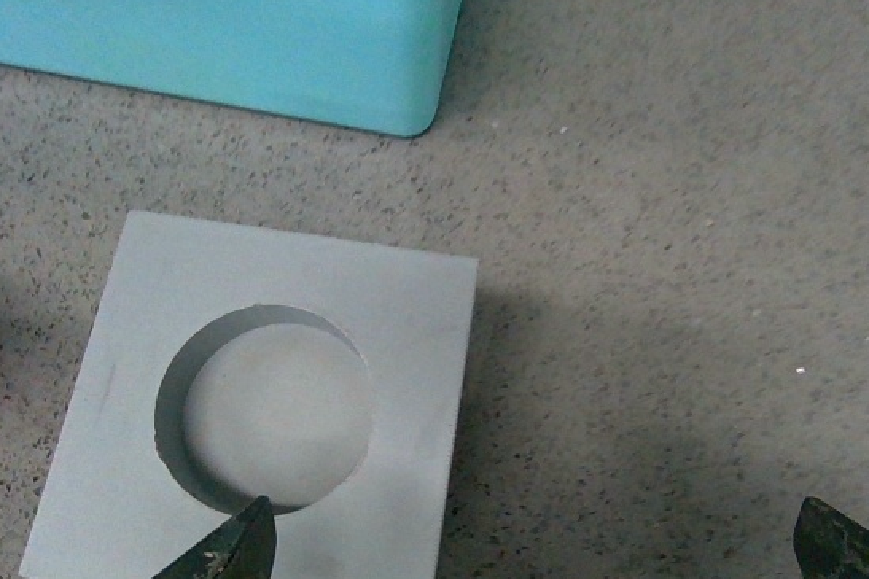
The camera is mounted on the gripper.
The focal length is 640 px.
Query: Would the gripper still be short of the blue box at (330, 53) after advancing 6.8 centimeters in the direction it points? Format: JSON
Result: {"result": true}
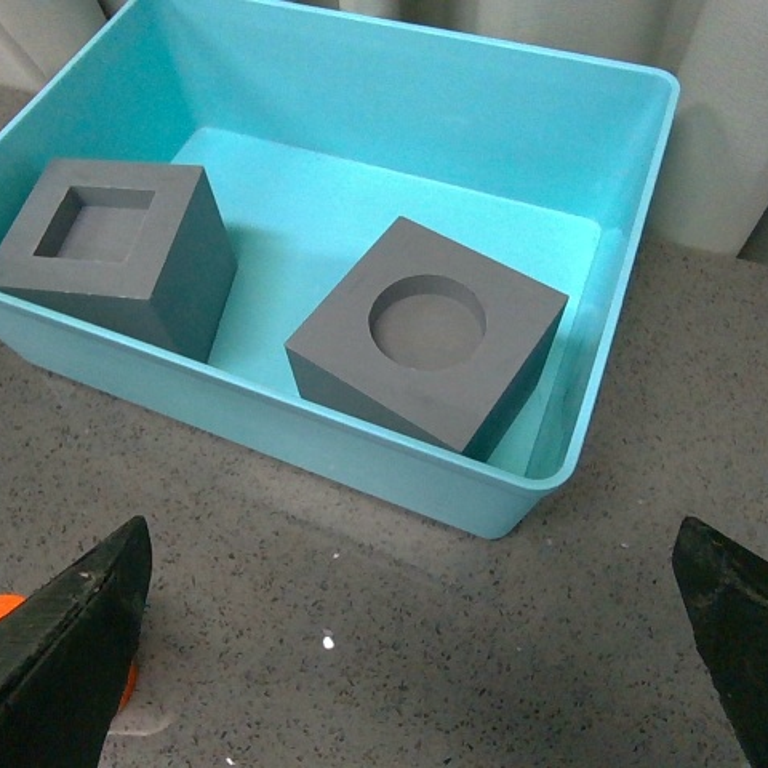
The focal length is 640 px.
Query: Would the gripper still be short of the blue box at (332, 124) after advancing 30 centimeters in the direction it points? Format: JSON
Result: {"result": true}
